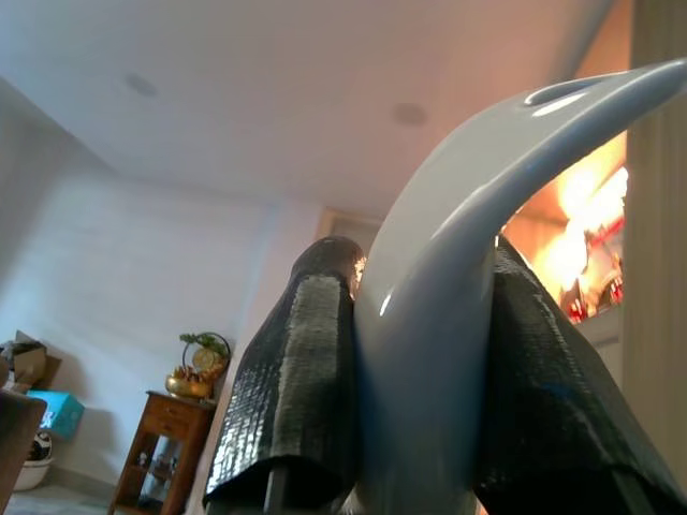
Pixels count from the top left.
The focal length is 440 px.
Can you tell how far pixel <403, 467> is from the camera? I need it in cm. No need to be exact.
Roughly 6 centimetres
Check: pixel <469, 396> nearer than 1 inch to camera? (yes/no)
No
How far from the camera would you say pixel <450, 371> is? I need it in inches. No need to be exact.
Roughly 2 inches
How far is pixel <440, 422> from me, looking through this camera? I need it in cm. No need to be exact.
Roughly 6 centimetres
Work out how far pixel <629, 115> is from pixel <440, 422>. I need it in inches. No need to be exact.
Roughly 2 inches
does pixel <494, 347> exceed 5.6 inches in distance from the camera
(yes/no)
No
